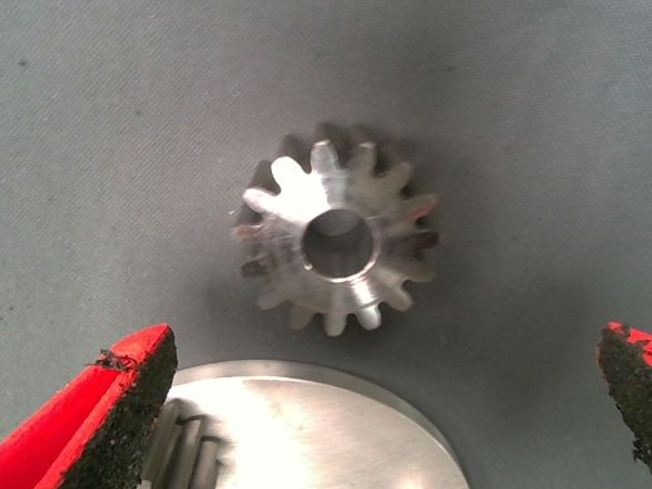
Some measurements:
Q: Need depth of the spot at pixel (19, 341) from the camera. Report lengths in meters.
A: 0.127 meters or so.
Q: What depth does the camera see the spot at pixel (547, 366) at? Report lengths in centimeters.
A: It's about 13.4 centimeters away.
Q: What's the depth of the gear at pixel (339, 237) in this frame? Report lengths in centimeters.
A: 10.7 centimeters from the camera.
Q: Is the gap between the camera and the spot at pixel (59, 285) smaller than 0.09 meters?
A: No
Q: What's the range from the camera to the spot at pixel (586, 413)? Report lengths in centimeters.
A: 14.1 centimeters from the camera.
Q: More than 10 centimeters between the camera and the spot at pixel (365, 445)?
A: Yes
